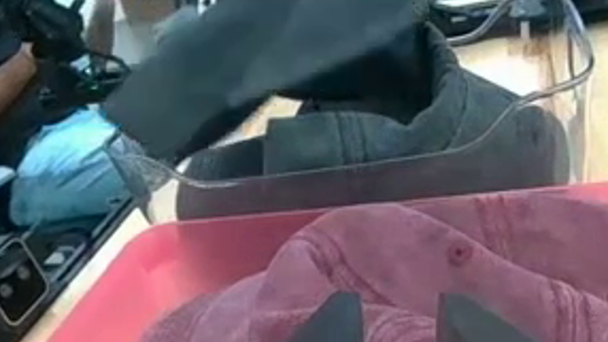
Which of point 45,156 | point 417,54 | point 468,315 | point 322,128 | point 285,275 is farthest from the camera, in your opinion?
point 45,156

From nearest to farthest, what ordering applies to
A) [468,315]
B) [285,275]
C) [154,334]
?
[468,315], [285,275], [154,334]

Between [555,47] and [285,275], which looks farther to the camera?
[555,47]

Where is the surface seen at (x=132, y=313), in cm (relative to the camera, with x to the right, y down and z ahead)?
(-8.3, 7.0, 33.9)

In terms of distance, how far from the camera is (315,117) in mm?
341

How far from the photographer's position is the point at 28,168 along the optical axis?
5.227 feet

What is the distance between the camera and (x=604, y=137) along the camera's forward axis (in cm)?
46.6

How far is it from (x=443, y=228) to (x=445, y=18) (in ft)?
1.729

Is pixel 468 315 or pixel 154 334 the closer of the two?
pixel 468 315

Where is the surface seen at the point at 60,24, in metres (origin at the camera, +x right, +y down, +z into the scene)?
(-0.284, -0.172, 0.833)

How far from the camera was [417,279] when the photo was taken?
233 mm

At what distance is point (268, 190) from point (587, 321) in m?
0.168

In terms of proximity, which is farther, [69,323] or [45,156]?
[45,156]

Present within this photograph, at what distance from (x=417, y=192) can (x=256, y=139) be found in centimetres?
9.0

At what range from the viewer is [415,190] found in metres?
0.315

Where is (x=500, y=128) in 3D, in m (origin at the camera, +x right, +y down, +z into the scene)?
(0.090, -0.019, 0.309)

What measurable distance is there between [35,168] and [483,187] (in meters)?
1.448

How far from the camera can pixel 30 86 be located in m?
1.722

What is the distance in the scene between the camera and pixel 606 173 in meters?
0.424

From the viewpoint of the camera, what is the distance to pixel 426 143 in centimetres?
32.1

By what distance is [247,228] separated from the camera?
0.337 meters

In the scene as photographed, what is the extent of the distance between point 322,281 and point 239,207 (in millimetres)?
113

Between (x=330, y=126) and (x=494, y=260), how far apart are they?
12.7cm
